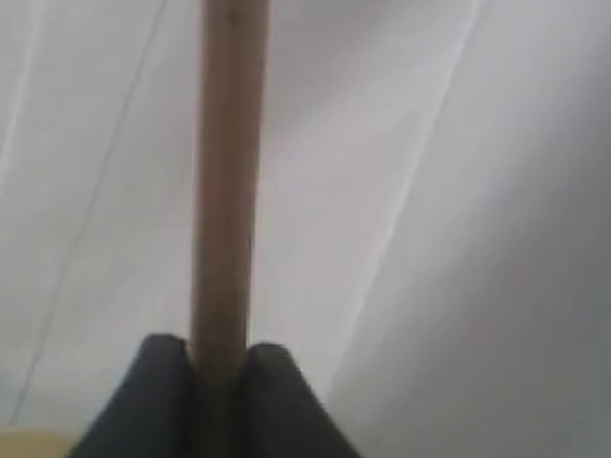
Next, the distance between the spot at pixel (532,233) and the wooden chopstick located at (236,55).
About 33.0 cm apart.
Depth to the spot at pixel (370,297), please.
It's roughly 43.3 cm from the lens.
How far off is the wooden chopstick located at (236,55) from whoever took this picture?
Estimated at 9.4 cm.
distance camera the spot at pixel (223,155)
The depth is 9.9 cm.
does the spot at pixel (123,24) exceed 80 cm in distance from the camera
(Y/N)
N
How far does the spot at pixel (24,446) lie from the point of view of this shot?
Its depth is about 36.8 cm.
